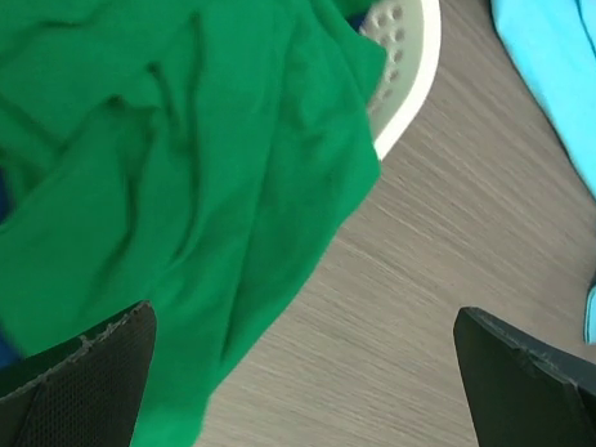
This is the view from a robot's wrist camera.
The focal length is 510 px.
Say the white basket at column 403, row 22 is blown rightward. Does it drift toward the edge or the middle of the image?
the edge
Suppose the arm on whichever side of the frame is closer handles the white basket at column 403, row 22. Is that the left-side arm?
no
